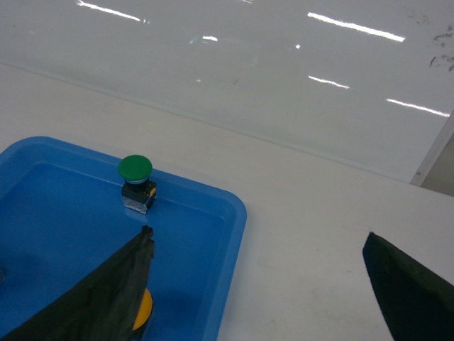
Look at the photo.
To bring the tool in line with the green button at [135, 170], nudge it left.
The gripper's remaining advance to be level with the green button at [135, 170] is 20.1 cm.
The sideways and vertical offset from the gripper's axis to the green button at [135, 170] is 12.0 cm left and 8.2 cm down.
